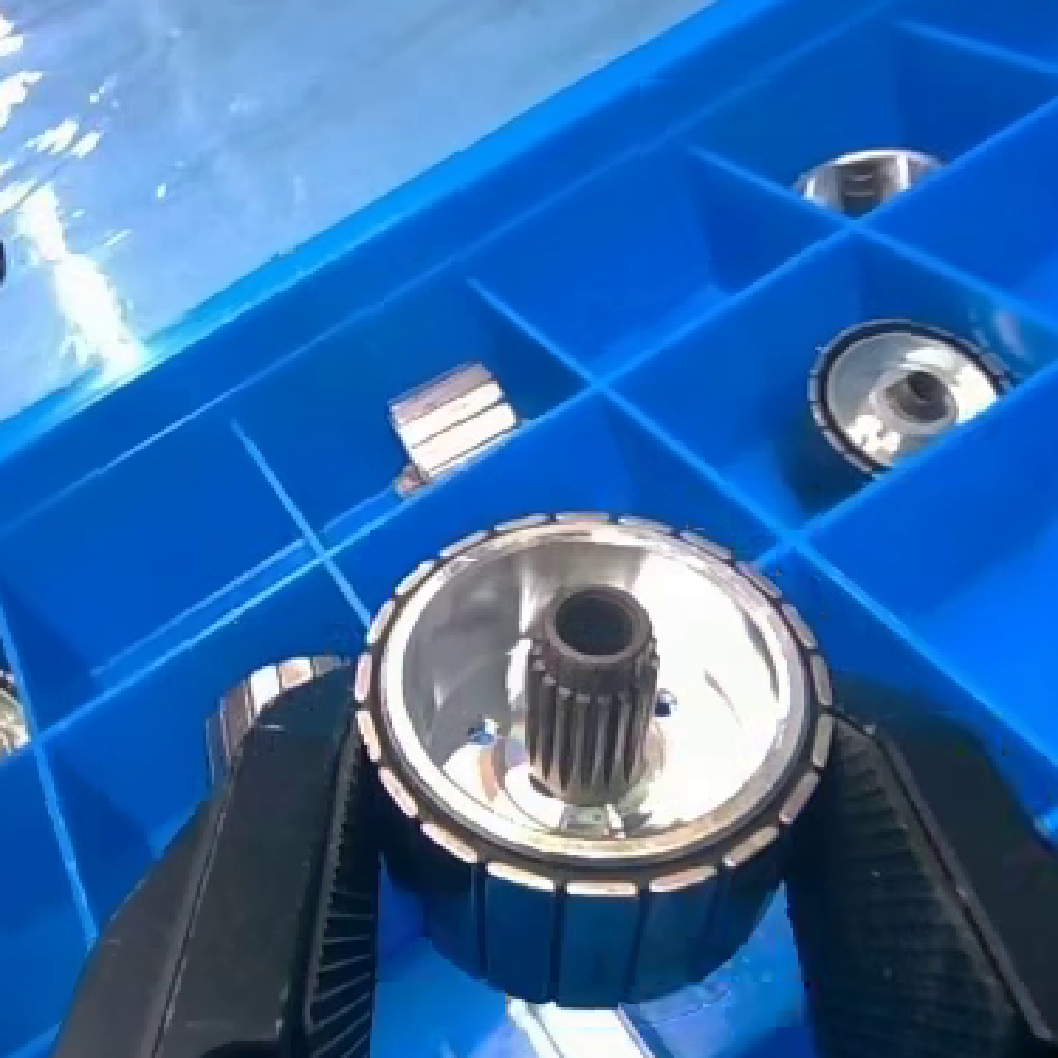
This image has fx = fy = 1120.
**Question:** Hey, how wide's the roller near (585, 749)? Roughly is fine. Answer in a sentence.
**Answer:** From the image, the width of the roller near (585, 749) is estimated at 0.03 m.

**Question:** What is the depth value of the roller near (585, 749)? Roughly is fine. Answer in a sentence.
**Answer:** Seen from the camera, the roller near (585, 749) lies at a depth of 0.08 m.

